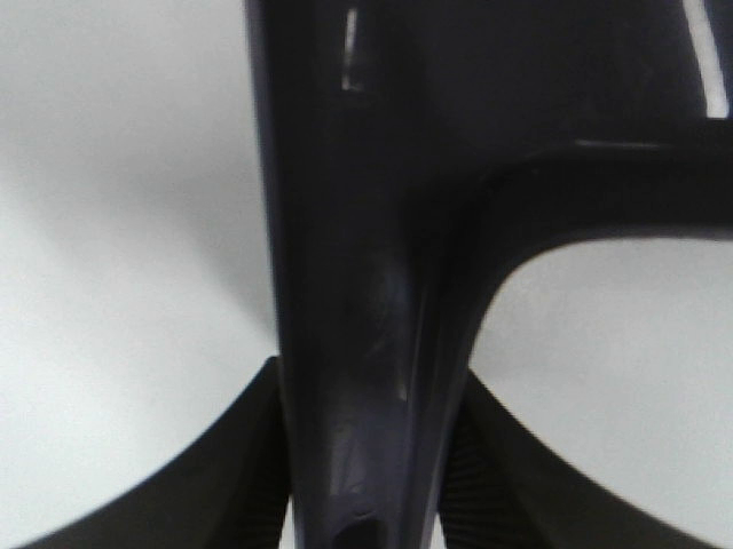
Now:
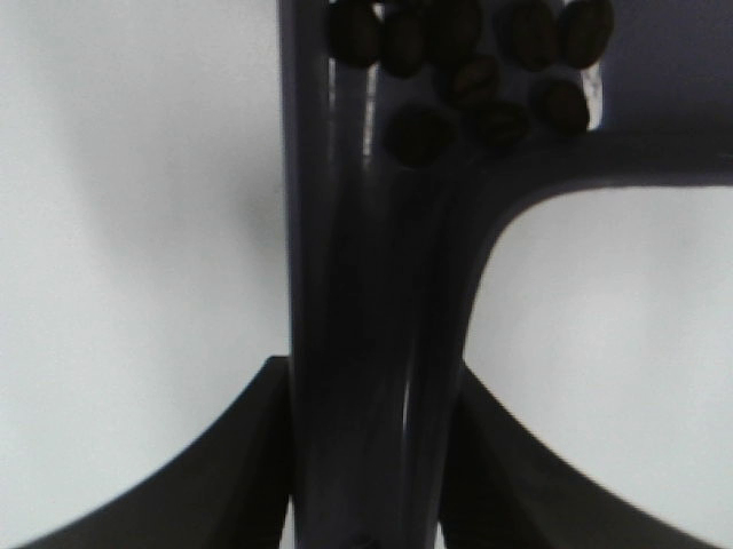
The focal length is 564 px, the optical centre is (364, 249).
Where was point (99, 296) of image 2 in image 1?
[91, 487]
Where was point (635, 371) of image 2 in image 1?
[668, 473]
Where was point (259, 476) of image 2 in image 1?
on the gripper
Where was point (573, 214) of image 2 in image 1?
[503, 353]
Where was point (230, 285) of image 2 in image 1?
hidden
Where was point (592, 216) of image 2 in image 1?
[528, 352]
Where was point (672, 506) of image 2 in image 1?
out of view
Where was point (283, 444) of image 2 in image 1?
on the gripper
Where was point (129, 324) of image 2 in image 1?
hidden
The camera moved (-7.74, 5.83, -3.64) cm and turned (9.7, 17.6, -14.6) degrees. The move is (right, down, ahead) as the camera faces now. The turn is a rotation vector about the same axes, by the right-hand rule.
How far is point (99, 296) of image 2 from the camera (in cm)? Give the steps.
Same point in image 1: (91, 487)
Lens distortion: small
Corrected for the turn = (91, 487) rotated by (-9.7, -17.6, 14.6) degrees = (-308, 559)
Parallax in x = -308 − 99 = -407 px
Pixels from centre = -308 − 364 = -672 px
Depth = (focal length × move right − pixels from centre × move ahead) ÷ parallax = (564 × (-7.74) − (-672) × (-3.64)) ÷ (-407) = (-4365.36 − 2446.08) ÷ (-407) = -6811.44 ÷ (-407) = 16.7 cm
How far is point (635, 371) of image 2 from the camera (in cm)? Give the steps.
Same point in image 1: (668, 473)
Lens distortion: small
Corrected for the turn = (668, 473) rotated by (-9.7, -17.6, 14.6) degrees = (414, 613)
Parallax in y = 613 − 371 = 242 px
Pixels from centre = 613 − 249 = 364 px
Depth = (focal length × move down − pixels from centre × move ahead) ÷ parallax = (564 × 5.83 − 364 × (-3.64)) ÷ 242 = (3288.12 − (-1324.96)) ÷ 242 = 4613.08 ÷ 242 = 19.1 cm
